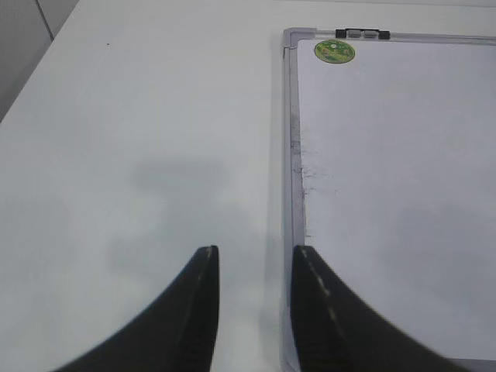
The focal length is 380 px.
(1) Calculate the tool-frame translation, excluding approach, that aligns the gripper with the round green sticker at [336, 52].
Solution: 0.106 meters right and 0.045 meters up
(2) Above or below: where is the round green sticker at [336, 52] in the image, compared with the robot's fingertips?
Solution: above
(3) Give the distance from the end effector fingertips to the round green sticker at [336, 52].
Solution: 0.423 meters
